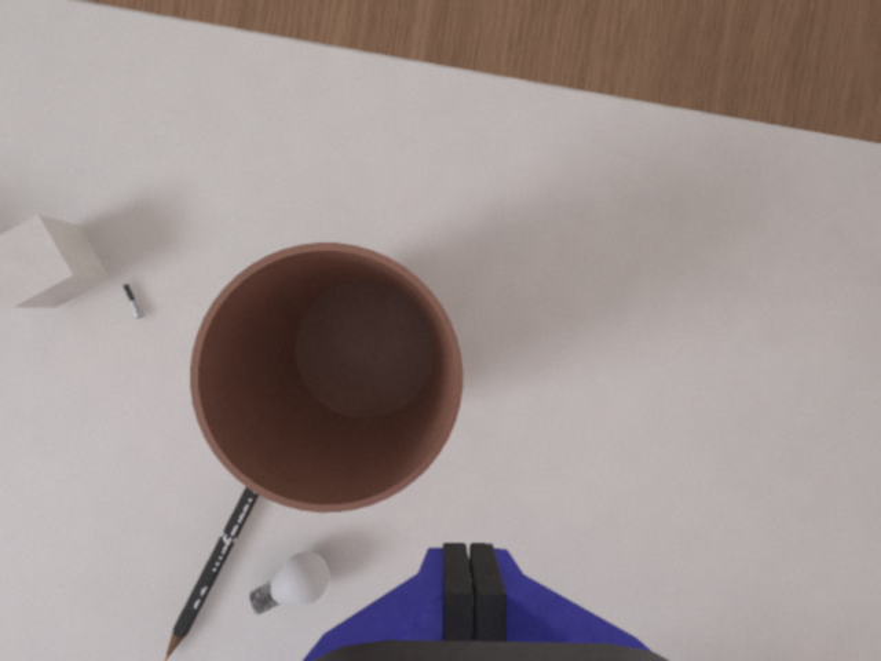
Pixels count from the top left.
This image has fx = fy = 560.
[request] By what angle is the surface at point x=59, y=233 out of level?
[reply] about 90°
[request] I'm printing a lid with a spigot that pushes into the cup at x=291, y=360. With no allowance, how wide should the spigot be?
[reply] about 2.9 inches
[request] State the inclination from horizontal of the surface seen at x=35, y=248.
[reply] about 0°
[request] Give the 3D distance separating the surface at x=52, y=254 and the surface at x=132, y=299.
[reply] about 1.5 inches
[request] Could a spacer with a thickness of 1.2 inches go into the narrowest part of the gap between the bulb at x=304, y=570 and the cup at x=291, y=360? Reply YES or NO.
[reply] YES
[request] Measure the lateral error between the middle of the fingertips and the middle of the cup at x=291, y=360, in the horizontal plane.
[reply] about 2.5 inches
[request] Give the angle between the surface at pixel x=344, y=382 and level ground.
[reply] about 0°
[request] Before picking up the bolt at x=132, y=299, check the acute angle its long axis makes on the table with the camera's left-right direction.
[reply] about 68°
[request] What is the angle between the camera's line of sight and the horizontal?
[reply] about 87°
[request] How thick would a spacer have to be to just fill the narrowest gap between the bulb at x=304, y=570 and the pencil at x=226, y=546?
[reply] about 0.7 inches
